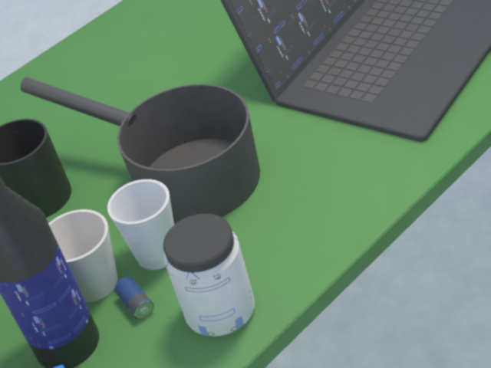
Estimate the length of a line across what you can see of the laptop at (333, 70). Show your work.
True span: about 30.1 cm
Edge pixels: (256, 70), (476, 70)
Apparent span = 476 - 256 = 220 px
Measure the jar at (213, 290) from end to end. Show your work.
True span: about 13.7 cm
Edge pixels: (189, 216), (228, 333)
Apparent span = sqrt((228 - 189)^2 + (333 - 216)^2) = 123 px
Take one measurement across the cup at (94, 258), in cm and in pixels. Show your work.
True span: about 10.6 cm
Edge pixels: (72, 211), (110, 292)
Apparent span = sqrt((110 - 72)^2 + (292 - 211)^2) = 89 px
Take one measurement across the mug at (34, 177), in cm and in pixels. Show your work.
True span: about 13.5 cm
Edge pixels: (10, 121), (50, 214)
Apparent span = sqrt((50 - 10)^2 + (214 - 121)^2) = 101 px
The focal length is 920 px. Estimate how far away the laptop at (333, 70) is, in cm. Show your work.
Depth = focal length * true span / apparent span = 920 * 30.1 / 220 = 125.9 cm
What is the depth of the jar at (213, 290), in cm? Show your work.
Depth = focal length * true span / apparent span = 920 * 13.7 / 123 = 102.5 cm
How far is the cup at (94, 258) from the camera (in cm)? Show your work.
Depth = focal length * true span / apparent span = 920 * 10.6 / 89 = 109.6 cm
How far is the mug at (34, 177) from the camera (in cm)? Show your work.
Depth = focal length * true span / apparent span = 920 * 13.5 / 101 = 123.0 cm
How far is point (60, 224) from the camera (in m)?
1.095
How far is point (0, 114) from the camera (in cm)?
142.5
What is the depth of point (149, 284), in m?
1.102
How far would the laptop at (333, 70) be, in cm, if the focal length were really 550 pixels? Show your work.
Depth = focal length * true span / apparent span = 550 * 30.1 / 220 = 75.2 cm
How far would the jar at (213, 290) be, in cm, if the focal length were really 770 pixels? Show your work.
Depth = focal length * true span / apparent span = 770 * 13.7 / 123 = 85.8 cm
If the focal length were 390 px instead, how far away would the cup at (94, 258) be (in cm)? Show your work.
Depth = focal length * true span / apparent span = 390 * 10.6 / 89 = 46.4 cm
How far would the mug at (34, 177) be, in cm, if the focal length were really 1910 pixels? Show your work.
Depth = focal length * true span / apparent span = 1910 * 13.5 / 101 = 255.3 cm
